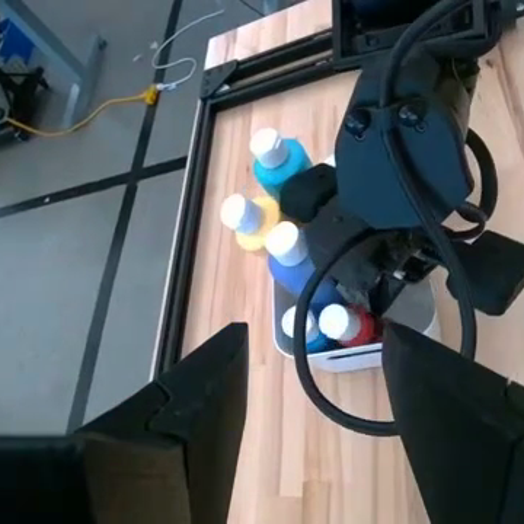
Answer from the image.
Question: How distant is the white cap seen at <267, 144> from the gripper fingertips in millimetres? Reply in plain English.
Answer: The gap is 310 mm.

